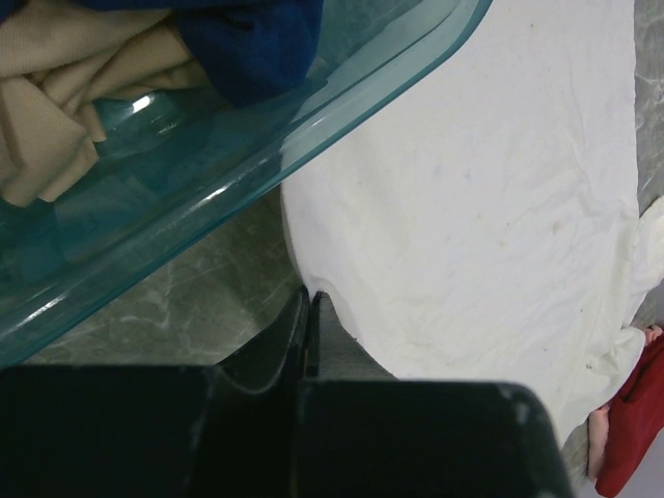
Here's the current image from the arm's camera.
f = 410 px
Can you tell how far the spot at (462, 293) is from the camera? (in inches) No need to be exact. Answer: 14 in
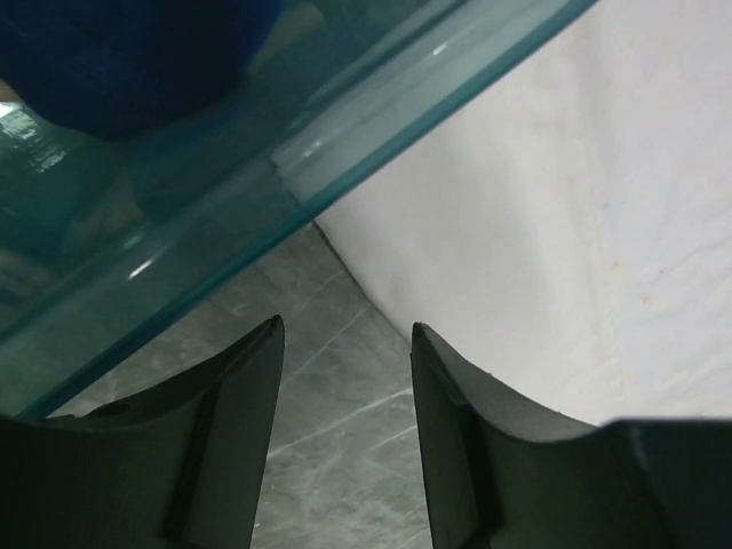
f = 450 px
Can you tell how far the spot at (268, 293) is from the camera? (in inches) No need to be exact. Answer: 7 in
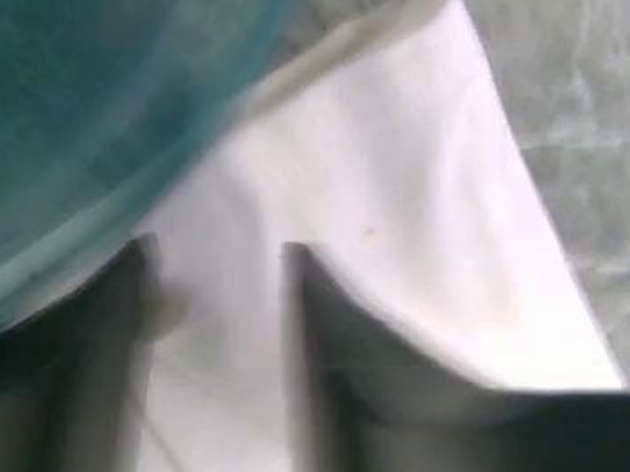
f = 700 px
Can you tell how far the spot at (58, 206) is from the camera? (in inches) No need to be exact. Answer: 7 in
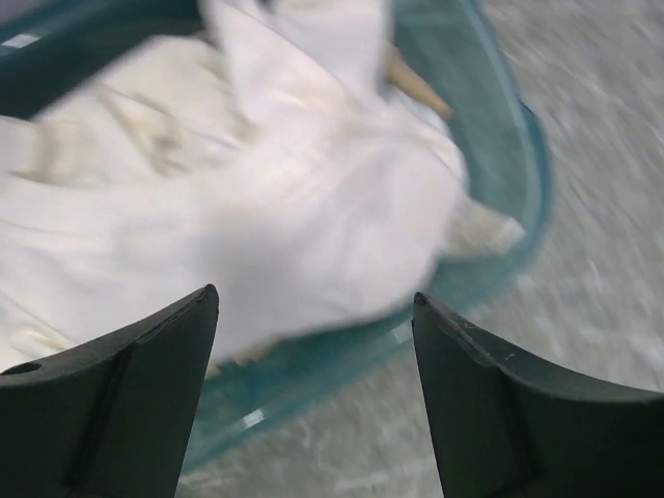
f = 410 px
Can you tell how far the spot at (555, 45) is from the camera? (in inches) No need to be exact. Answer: 13 in
